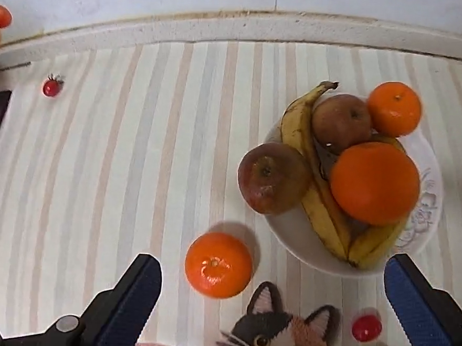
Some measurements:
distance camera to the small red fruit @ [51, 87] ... 387 millimetres
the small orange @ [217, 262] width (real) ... 62 millimetres
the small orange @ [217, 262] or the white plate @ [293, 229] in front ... the small orange
